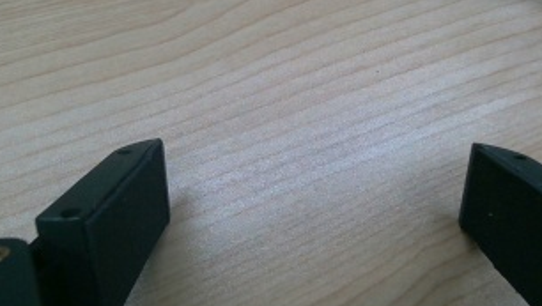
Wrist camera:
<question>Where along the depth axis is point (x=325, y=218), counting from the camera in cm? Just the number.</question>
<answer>10.6</answer>
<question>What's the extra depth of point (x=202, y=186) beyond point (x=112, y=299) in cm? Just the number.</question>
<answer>4.5</answer>
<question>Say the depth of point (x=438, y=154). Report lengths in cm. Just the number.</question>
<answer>11.4</answer>
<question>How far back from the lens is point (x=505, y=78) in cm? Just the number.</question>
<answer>12.6</answer>
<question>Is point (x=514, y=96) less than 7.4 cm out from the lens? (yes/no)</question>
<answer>No</answer>
